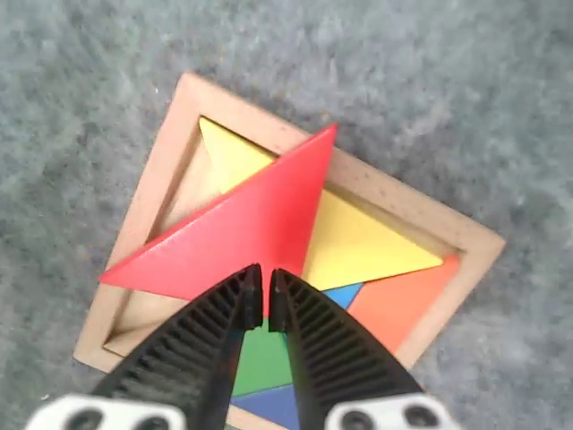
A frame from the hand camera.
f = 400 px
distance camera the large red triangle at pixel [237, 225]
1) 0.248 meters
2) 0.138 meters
2) 0.138 meters
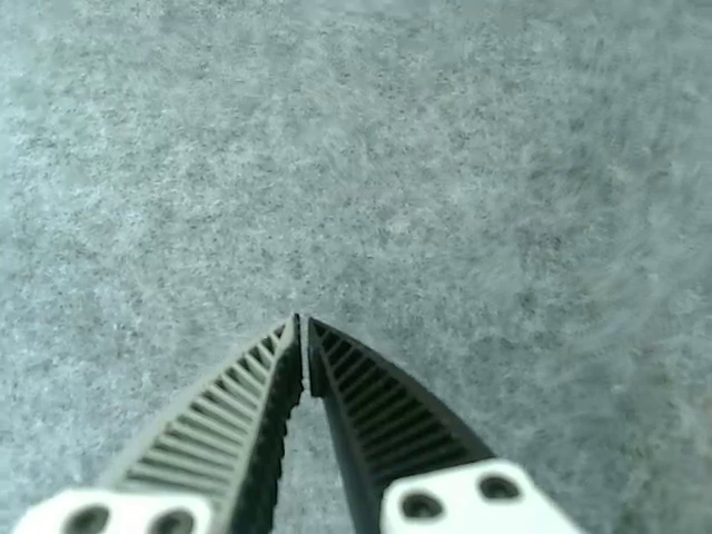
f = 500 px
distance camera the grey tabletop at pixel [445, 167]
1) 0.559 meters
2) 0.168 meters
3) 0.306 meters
2) 0.168 meters
